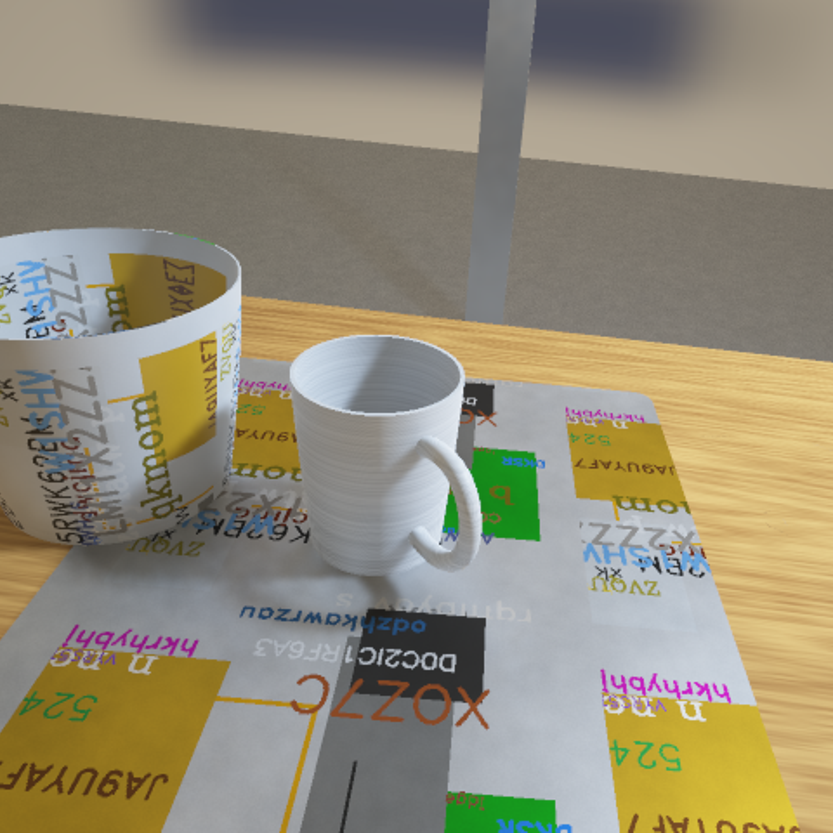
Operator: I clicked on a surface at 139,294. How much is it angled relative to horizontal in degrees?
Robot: 83
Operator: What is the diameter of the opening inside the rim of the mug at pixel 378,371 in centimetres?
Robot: 8
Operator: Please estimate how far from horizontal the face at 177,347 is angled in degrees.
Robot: 86
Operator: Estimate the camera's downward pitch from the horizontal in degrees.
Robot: 31
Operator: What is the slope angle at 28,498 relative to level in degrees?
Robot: 81
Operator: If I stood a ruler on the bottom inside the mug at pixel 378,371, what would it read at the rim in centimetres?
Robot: 9
